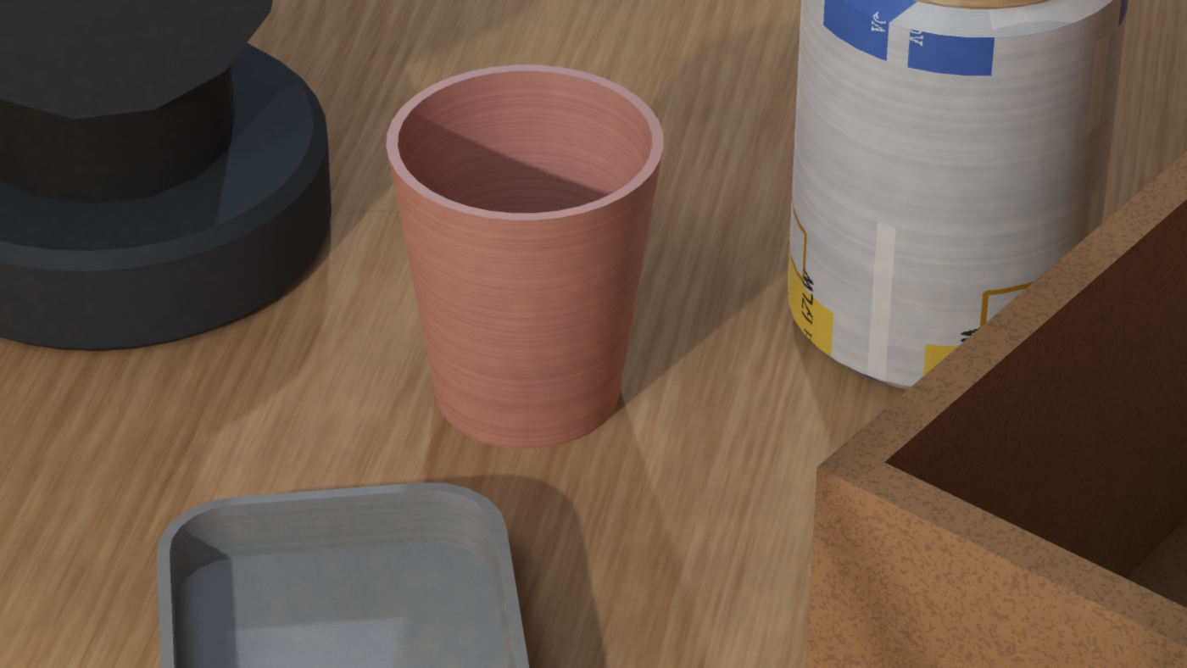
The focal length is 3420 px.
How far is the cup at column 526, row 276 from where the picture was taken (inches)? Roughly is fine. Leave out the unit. 35
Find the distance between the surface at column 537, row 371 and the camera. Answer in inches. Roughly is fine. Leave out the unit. 36
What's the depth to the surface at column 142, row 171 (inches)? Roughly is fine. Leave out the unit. 38
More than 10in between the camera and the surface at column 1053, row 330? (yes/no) yes
